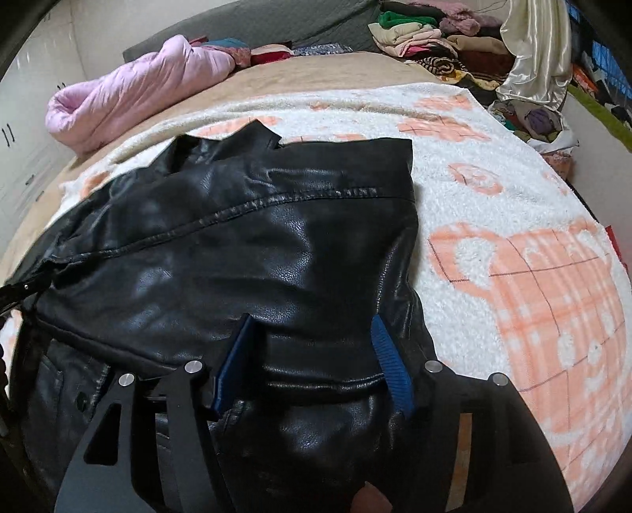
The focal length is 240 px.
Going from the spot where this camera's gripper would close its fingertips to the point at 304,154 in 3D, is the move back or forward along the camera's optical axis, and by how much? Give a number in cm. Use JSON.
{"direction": "forward", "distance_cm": 3.6}

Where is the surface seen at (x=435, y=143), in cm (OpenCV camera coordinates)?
(15.0, -14.3, 24.9)

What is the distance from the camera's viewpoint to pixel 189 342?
0.12m

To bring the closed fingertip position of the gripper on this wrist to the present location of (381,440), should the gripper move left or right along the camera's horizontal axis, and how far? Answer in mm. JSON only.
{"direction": "right", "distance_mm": 29}

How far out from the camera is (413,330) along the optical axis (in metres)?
0.11

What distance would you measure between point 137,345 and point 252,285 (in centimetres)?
9.0

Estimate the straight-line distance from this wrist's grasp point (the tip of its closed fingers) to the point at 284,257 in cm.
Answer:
4.2

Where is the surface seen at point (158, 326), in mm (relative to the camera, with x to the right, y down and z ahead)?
(-99, 43, 126)

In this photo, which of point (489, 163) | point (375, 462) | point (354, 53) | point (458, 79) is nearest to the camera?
point (375, 462)

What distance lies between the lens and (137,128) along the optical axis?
0.61 metres

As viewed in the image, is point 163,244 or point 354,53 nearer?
point 163,244

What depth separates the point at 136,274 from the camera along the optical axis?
15.1 centimetres

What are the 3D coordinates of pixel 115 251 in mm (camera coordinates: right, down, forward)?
(-181, -6, 164)

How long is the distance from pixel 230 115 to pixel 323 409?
470mm

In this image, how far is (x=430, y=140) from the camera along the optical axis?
25.4 centimetres

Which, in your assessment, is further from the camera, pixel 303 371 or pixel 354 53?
pixel 354 53

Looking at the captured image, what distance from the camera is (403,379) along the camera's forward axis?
71 mm

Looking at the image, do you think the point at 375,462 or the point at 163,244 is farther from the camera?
the point at 163,244

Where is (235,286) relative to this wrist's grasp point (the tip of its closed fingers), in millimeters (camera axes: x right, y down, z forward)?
(-47, -20, 5)

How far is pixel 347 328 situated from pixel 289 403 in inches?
1.90

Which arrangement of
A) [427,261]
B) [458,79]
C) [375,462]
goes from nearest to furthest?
[375,462], [427,261], [458,79]

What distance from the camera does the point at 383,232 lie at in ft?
0.45

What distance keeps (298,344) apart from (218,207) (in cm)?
10.9

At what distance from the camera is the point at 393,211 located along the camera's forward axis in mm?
140

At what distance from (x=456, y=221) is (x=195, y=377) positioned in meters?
0.20

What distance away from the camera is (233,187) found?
160 millimetres

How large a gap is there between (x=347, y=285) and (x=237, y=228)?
0.08 m
